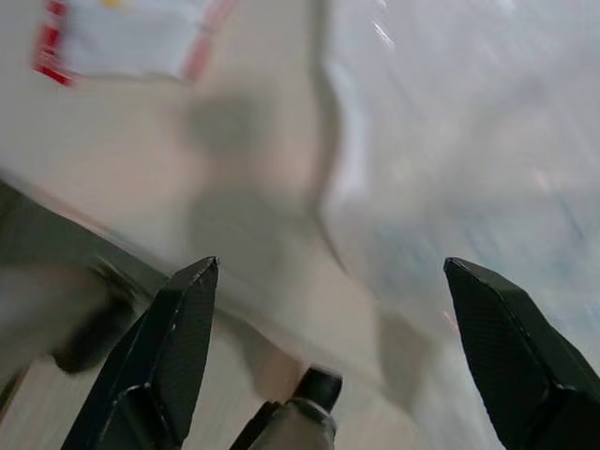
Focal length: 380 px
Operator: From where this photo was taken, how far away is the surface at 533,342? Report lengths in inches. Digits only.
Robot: 2.8
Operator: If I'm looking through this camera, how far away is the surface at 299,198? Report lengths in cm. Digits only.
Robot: 23.9
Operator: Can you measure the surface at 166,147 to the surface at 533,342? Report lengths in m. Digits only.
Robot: 0.248
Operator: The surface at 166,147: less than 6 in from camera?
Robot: no
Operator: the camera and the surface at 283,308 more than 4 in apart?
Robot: yes
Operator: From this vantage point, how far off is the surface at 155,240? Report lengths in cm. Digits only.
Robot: 25.8
